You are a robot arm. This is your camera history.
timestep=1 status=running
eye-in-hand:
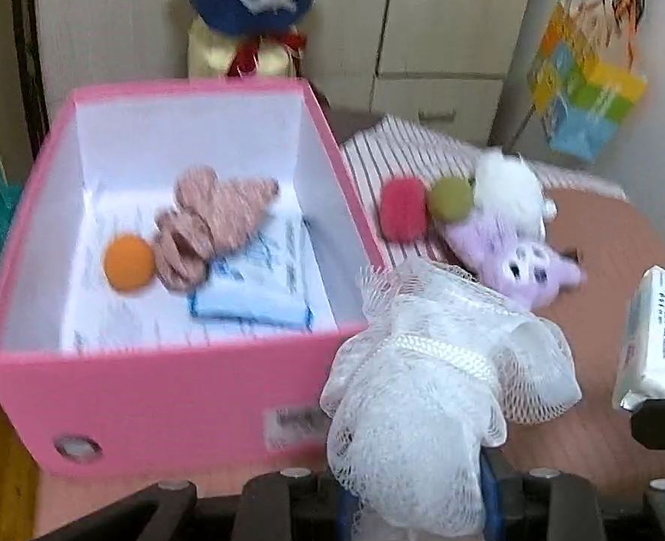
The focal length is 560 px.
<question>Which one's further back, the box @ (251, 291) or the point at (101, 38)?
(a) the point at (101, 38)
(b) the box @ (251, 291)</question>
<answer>(a)</answer>
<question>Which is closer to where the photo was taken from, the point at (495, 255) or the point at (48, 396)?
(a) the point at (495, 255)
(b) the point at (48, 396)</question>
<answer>(b)</answer>
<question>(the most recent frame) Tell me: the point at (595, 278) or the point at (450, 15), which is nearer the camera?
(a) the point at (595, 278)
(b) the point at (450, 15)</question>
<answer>(a)</answer>
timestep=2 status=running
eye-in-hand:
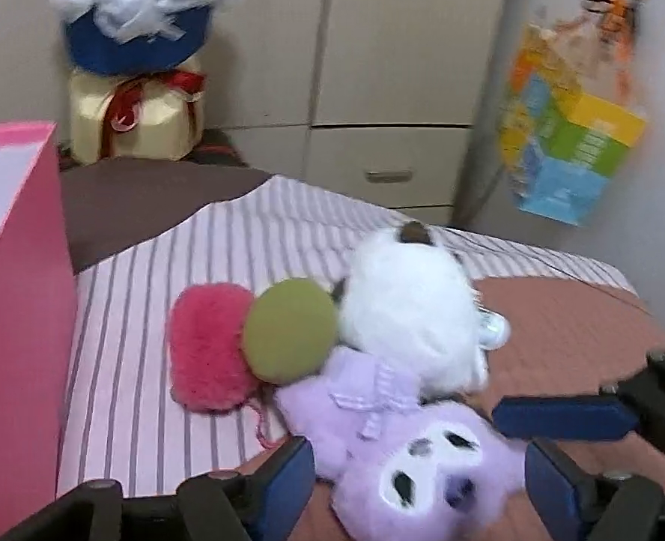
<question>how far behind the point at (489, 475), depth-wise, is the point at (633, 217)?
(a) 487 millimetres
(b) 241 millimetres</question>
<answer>(a)</answer>
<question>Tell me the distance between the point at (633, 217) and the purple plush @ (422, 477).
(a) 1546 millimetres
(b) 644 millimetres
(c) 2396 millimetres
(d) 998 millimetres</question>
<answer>(b)</answer>
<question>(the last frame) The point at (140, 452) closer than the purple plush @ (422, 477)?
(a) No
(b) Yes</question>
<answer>(a)</answer>
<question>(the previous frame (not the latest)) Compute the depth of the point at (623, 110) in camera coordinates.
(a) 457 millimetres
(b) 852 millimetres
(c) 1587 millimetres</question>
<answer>(b)</answer>
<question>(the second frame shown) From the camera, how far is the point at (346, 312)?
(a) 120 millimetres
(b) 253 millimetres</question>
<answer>(b)</answer>
